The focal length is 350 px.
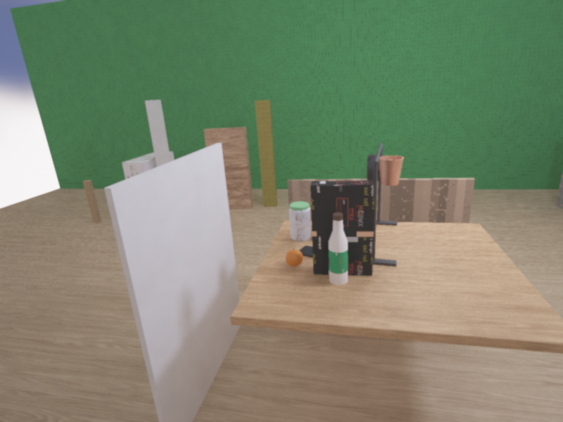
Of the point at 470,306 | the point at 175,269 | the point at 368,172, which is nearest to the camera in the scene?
the point at 470,306

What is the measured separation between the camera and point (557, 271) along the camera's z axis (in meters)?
2.287

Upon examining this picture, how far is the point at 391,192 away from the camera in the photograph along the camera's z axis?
1.723 m

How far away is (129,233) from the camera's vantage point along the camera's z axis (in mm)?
1001

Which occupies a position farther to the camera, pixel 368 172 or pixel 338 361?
pixel 338 361

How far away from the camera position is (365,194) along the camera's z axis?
3.502 feet

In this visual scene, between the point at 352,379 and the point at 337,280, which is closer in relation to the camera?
the point at 337,280

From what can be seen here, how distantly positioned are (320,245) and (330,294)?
16.5cm

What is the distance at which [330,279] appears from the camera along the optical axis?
3.711 feet

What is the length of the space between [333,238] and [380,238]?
43.8 cm

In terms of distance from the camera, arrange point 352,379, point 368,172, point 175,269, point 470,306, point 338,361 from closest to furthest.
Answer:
point 470,306 < point 175,269 < point 368,172 < point 352,379 < point 338,361

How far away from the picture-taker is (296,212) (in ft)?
4.620

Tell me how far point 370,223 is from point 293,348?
3.148 feet

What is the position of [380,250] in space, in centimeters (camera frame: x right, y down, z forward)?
(37.9, 15.0, 133.4)

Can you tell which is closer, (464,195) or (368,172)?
(368,172)

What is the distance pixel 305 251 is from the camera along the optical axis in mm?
1344

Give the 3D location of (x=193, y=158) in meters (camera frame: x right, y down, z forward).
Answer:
(-0.349, -0.209, 1.383)

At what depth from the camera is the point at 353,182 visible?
1.093 metres

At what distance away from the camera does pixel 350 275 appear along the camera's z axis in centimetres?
116.6

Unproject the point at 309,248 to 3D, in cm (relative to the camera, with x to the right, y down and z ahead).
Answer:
(10.9, 14.8, 136.5)

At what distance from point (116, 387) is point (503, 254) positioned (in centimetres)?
171.3

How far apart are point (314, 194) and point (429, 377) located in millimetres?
1057

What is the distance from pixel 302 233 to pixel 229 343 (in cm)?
77.9
